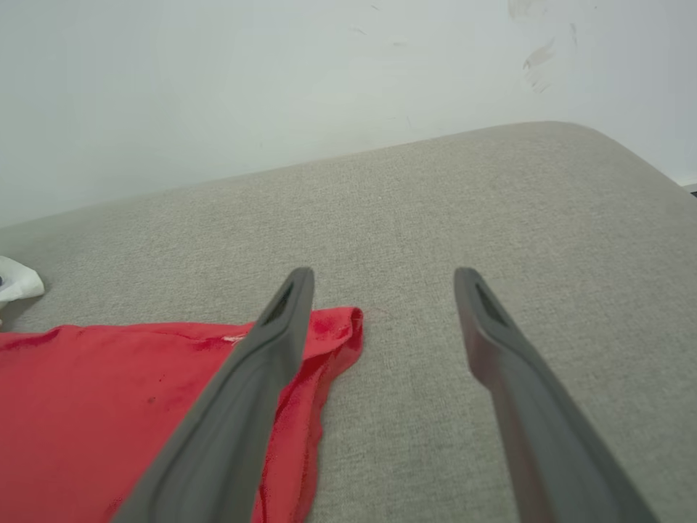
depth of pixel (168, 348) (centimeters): 23.3
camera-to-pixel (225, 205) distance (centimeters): 36.9
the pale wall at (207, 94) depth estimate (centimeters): 51.5
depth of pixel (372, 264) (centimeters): 25.9
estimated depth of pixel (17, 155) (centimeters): 56.2
